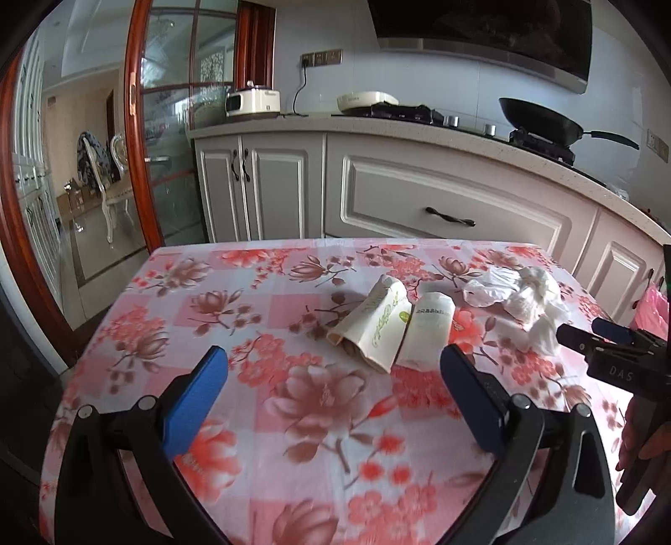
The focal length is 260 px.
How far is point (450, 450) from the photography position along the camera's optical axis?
0.494ft

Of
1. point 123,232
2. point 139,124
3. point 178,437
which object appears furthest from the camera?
point 123,232

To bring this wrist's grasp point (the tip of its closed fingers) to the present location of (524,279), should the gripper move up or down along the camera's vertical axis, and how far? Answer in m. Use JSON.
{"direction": "up", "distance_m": 0.030}

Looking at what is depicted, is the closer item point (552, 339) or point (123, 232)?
point (552, 339)

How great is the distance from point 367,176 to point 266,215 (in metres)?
0.452

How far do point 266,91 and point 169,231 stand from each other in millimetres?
942

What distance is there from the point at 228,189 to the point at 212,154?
0.184 m

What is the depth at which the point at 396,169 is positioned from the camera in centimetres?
60.4

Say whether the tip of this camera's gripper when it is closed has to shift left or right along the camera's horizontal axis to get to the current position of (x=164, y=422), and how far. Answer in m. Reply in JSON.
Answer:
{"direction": "left", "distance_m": 0.054}

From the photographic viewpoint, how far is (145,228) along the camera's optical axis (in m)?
1.042

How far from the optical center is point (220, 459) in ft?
0.464

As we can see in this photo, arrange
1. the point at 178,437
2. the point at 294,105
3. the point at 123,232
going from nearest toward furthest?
the point at 178,437 < the point at 294,105 < the point at 123,232

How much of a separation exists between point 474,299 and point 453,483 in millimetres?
207

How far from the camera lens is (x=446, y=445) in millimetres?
155

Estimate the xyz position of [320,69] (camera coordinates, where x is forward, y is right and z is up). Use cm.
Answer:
(104.8, -7.5, 109.5)

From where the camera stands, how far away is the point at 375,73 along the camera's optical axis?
936 millimetres

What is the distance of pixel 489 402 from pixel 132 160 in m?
1.386

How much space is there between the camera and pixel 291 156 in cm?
75.4

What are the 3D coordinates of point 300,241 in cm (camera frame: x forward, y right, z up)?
(41.6, -5.5, 5.6)

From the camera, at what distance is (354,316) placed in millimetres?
231

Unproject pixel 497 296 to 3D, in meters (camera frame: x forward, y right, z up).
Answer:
(0.257, 0.190, -0.023)

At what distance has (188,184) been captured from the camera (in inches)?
49.40

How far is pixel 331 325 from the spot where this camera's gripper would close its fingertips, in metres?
0.136

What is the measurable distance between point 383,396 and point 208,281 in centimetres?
26.1

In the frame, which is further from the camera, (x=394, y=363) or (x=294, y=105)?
(x=294, y=105)

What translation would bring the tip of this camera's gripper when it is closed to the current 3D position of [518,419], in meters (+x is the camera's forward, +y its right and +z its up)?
(-0.073, 0.059, -0.011)

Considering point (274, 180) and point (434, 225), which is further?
point (274, 180)
